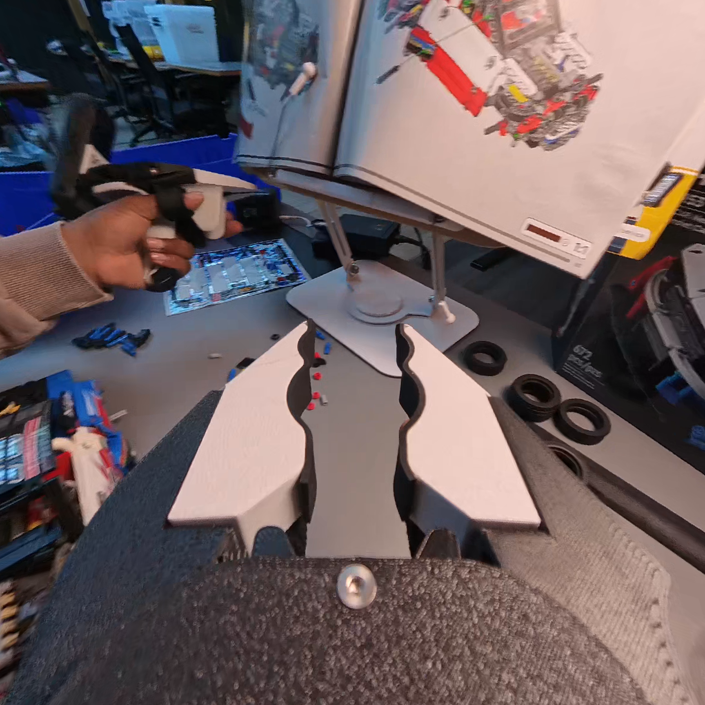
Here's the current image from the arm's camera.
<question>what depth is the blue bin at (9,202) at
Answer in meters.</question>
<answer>0.581 meters</answer>
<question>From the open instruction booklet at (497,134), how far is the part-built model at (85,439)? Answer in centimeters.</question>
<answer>37.0 centimeters</answer>
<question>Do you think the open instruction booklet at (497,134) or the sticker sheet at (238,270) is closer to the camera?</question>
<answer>the open instruction booklet</answer>
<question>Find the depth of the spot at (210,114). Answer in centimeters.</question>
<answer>311.3 centimeters</answer>
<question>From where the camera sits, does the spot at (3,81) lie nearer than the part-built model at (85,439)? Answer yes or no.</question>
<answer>no</answer>
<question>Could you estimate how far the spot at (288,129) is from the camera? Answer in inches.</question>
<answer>12.2 inches</answer>
